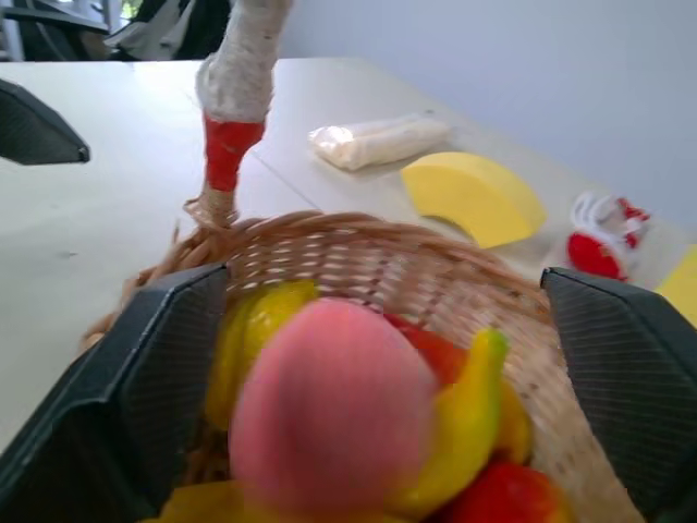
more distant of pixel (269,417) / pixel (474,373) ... pixel (474,373)
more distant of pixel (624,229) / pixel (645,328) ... pixel (624,229)
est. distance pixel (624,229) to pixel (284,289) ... 38.7 cm
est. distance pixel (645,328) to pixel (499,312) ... 15.2 cm
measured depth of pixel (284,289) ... 19.9 cm
